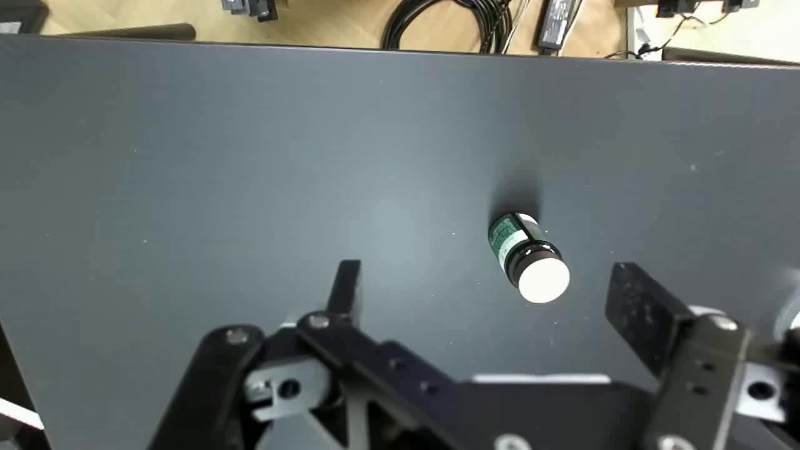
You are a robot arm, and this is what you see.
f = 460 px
For a two-finger grasp, how wide is the bottle near <522, 246>? Round it.
It's about 6 centimeters across.
How far back from the lens is the bottle near <522, 246>? Round it.
Maybe 51 centimeters.
